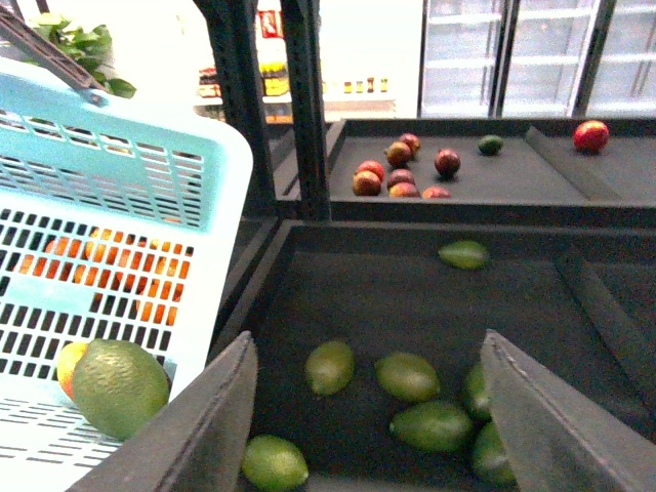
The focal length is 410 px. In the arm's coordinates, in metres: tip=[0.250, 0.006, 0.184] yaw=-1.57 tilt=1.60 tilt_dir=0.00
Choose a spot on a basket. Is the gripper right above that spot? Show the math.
Basket: at (124, 192)
Spot straight below the gripper: below the picture
Gap right in the picture ≈ -0.214 m
Gap up in the picture ≈ 0.303 m
Picture right, in the arm's axes = (cos(yaw), sin(yaw)) = (cos(-1.57), sin(-1.57)) = (0.001, -1.000)
Picture up, in the arm's axes = (-sin(yaw), cos(yaw)) = (1.000, 0.001)
Move = gap right × picture right + gap up × picture up = -0.214 × (0.001, -1.000) + 0.303 × (1.000, 0.001) = (0.303, 0.214) m
Target = tip + move = (0.250, 0.006) + (0.303, 0.214) = (0.553, 0.220) m
Distance to move = √(0.303² + 0.214²) = 0.371 m
Lined up (within 0.02 m)? 0.371 ≥ 0.02, so no
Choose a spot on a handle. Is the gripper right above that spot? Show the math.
Handle: at (51, 58)
Spot straight below the gripper: below the picture
Gap right in the picture ≈ -0.183 m
Gap up in the picture ≈ 0.211 m
Picture right, in the arm's axes = (cos(yaw), sin(yaw)) = (cos(-1.57), sin(-1.57)) = (0.001, -1.000)
Picture up, in the arm's axes = (-sin(yaw), cos(yaw)) = (1.000, 0.001)
Move = gap right × picture right + gap up × picture up = -0.183 × (0.001, -1.000) + 0.211 × (1.000, 0.001) = (0.211, 0.183) m
Target = tip + move = (0.250, 0.006) + (0.211, 0.183) = (0.461, 0.189) m
Distance to move = √(0.211² + 0.183²) = 0.279 m
Lined up (within 0.02 m)? 0.279 ≥ 0.02, so no
